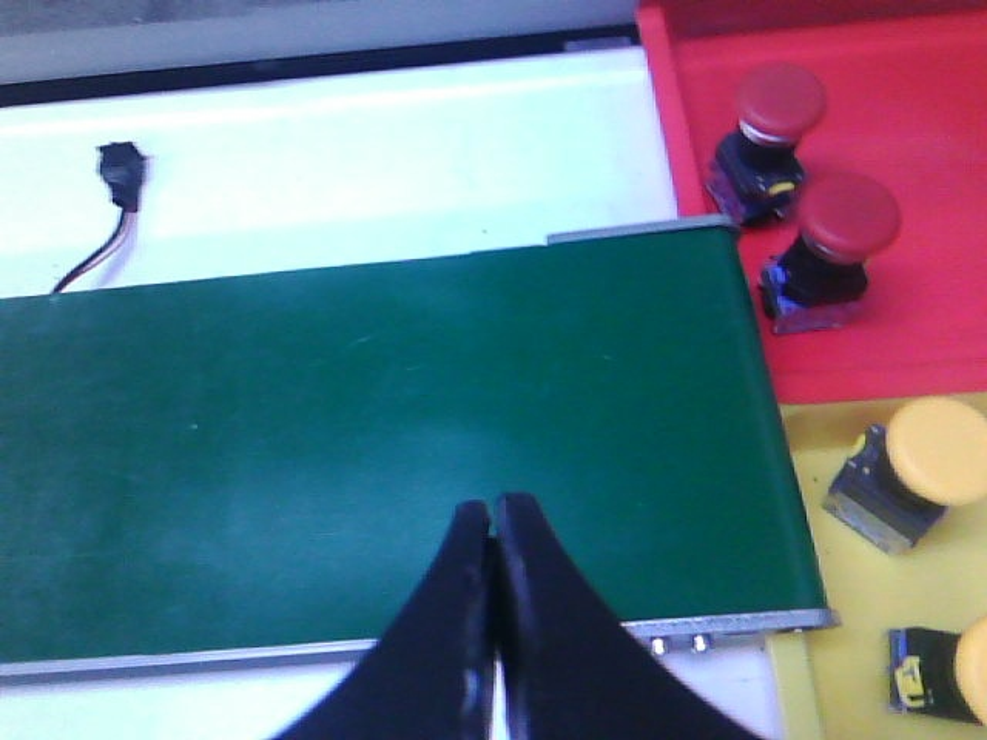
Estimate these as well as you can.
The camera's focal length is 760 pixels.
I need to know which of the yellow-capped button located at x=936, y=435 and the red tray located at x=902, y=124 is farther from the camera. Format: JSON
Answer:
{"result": "red tray"}
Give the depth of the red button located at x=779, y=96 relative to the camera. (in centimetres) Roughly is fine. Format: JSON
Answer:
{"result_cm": 33}
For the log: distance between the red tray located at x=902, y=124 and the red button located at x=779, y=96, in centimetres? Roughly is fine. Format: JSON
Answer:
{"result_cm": 13}
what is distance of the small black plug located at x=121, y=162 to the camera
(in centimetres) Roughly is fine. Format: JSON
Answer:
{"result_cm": 42}
